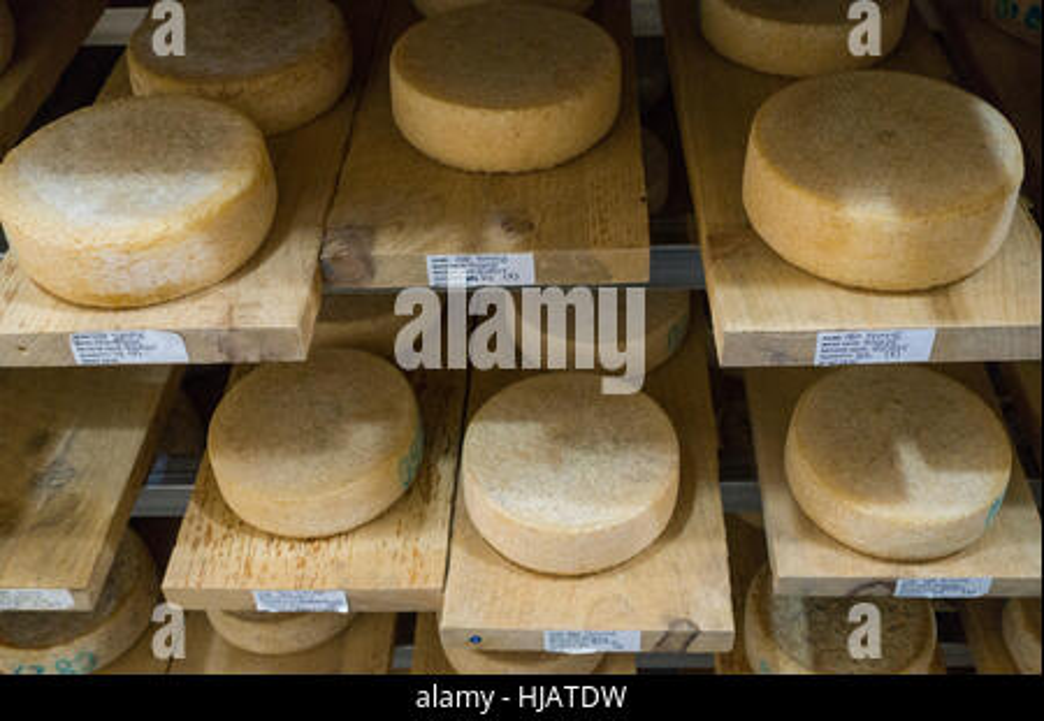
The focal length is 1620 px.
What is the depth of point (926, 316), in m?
1.308
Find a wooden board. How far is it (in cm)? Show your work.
Pixel: (629, 587)
Opposite edges: (446, 643), (715, 469)
Size in the image = √((715 - 446)² + (643 - 469)²) = 320 px
Actual size ≈ 30.0 cm
Distance from the camera = focal length × actual size / size in the image = 1620 × 30.0 / 320 = 151.9 cm
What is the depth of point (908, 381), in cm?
162.2
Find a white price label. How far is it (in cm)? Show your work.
Pixel: (875, 348)
Opposite edges: (817, 351), (933, 344)
Size in the image = √((933 - 817)² + (351 - 344)²) = 116 px
Actual size ≈ 9.4 cm
Distance from the camera = focal length × actual size / size in the image = 1620 × 9.4 / 116 = 131.3 cm
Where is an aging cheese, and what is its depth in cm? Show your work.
Pixel: (882, 179)
Opposite edges: (748, 165), (1017, 193)
Size in the image = √((1017 - 748)² + (193 - 165)²) = 270 px
Actual size ≈ 22.3 cm
Distance from the camera = focal length × actual size / size in the image = 1620 × 22.3 / 270 = 133.8 cm
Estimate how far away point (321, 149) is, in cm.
154.2
